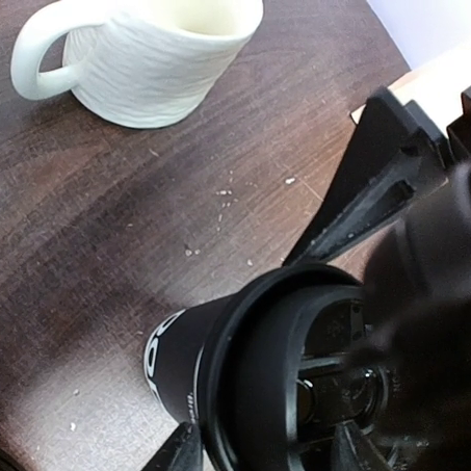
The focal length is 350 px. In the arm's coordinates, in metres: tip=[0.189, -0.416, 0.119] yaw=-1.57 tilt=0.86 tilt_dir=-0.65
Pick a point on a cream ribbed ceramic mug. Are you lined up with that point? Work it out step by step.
Cream ribbed ceramic mug: pixel (142, 59)
Where the gripper would land if it went straight down: (267, 441)
Offset right in the picture: about -0.042 m
Offset up in the picture: about 0.153 m
Picture right, in the arm's axes = (cos(yaw), sin(yaw)) = (cos(-1.57), sin(-1.57)) = (0.001, -1.000)
Picture up, in the arm's axes = (-sin(yaw), cos(yaw)) = (1.000, 0.001)
Move = offset right * picture right + offset up * picture up = -0.042 * (0.001, -1.000) + 0.153 * (1.000, 0.001) = (0.153, 0.042) m
Target = tip + move = (0.189, -0.416) + (0.153, 0.042) = (0.342, -0.374) m
Distance to move = sqrt(0.153^2 + 0.042^2) = 0.159 m
Lined up (within 0.02 m)? 0.159 >= 0.02, so no
